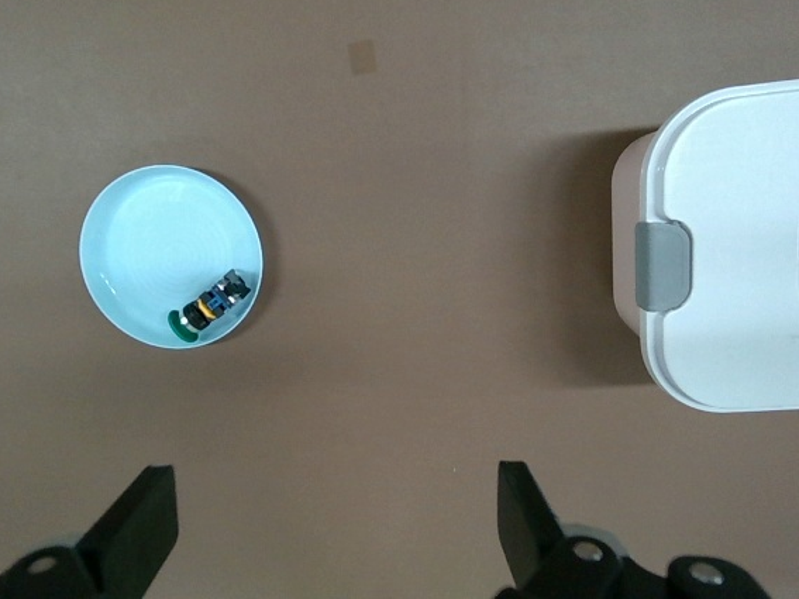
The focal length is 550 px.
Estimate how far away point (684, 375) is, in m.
0.397
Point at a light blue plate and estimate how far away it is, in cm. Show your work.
Position in the image: (165, 229)
Edges: (104, 190), (237, 323)
Apparent size = sqrt((237 - 104)^2 + (323 - 190)^2) = 188 px
Actual size: about 18.6 cm
Distance from the camera = focal length * actual size / apparent size = 550 * 18.6 / 188 = 54.4 cm
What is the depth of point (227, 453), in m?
0.592
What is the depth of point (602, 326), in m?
0.550
